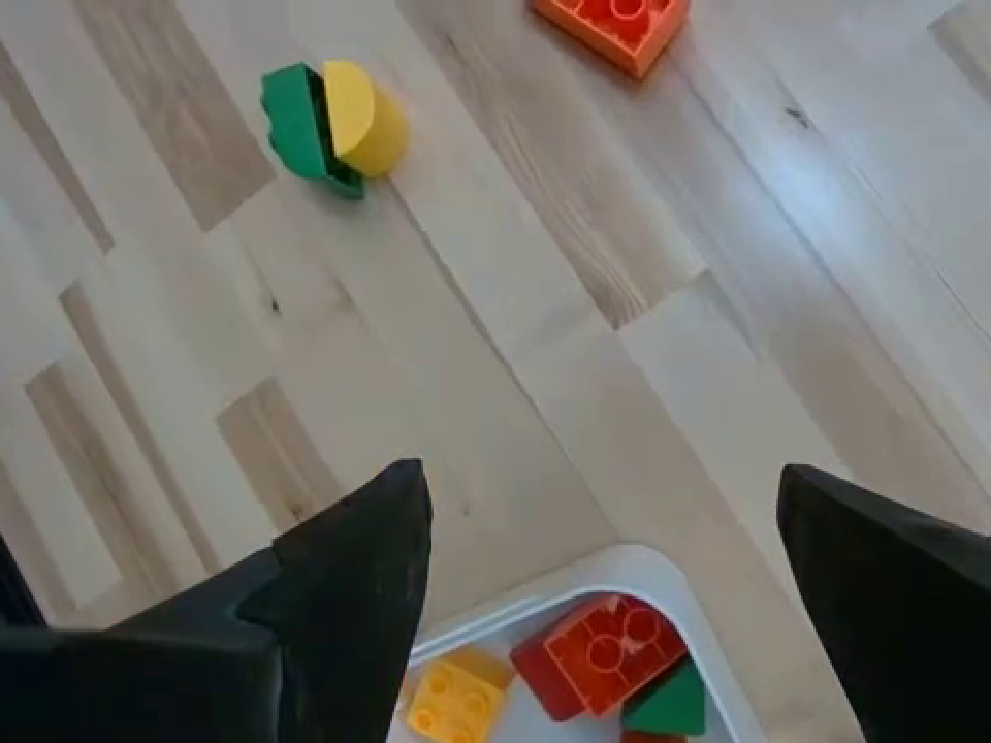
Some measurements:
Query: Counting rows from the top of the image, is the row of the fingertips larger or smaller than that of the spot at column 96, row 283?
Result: larger
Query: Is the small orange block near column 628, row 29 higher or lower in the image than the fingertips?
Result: higher
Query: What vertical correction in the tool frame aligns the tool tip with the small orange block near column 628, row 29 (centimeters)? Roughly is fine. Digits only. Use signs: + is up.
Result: 9
